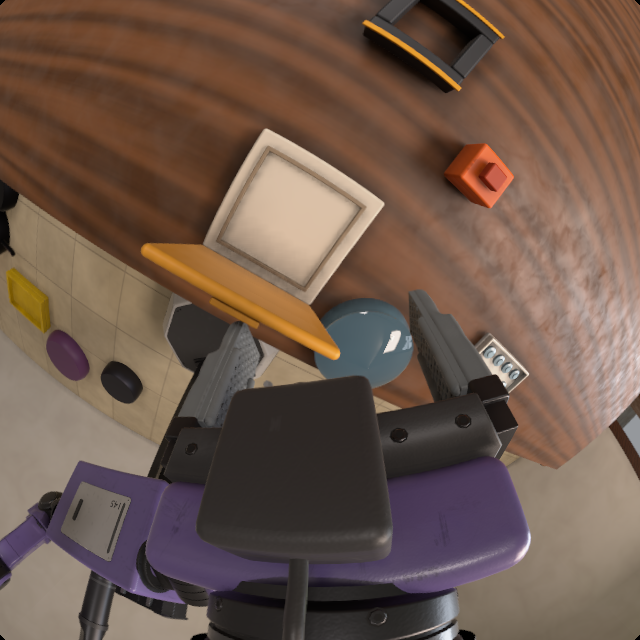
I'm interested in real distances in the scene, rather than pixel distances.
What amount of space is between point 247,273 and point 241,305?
0.104 metres

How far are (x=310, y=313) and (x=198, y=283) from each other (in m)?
0.111

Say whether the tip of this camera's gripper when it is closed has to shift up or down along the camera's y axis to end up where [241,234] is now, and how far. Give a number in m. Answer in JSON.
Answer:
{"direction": "up", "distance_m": 0.085}

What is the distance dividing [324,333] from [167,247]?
0.113 metres

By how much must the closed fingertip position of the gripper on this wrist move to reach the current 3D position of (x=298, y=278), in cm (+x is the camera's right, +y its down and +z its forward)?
(-2.7, -4.5, 10.9)

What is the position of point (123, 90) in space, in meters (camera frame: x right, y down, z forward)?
(-0.216, -0.252, 0.162)

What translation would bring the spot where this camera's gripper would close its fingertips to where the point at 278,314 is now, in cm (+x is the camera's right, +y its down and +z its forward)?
(-2.8, -0.6, -0.9)

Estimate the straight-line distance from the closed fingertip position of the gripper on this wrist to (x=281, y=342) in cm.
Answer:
18.6

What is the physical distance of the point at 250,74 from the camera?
6.84 inches

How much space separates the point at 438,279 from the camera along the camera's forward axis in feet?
0.937

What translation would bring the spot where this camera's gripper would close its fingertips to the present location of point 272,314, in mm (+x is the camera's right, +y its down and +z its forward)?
(-31, -6, -15)

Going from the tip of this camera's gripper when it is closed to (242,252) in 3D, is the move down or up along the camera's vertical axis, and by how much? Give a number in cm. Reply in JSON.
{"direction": "up", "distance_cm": 6.9}

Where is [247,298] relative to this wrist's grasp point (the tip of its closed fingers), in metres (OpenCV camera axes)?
(-0.044, -0.015, -0.017)

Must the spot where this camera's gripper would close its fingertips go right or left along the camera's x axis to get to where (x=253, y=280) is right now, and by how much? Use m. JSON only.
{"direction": "left", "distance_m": 0.060}

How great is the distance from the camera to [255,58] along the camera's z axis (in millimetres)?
164

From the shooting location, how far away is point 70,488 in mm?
351

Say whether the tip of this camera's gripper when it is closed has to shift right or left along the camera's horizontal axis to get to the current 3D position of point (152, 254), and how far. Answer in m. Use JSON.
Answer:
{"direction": "left", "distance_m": 0.094}

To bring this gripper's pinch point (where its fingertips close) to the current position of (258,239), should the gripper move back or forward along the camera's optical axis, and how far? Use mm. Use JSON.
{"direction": "forward", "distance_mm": 87}

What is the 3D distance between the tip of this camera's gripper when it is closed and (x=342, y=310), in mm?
137

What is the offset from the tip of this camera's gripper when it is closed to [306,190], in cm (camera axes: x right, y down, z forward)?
(-1.7, -11.8, 6.3)
